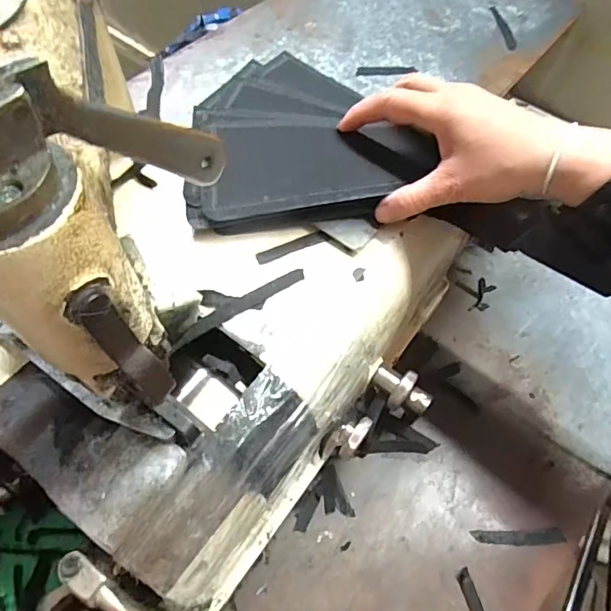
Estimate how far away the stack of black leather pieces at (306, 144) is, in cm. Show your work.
Edge pixels: (188, 212), (436, 144)
True span ≈ 19.7 cm
Span in the image = √((436 - 188)² + (212 - 144)²) = 257 px
Focal length ≈ 480 px
Distance = focal length · true span / span in the image = 480 · 19.7 / 257 = 36.8 cm
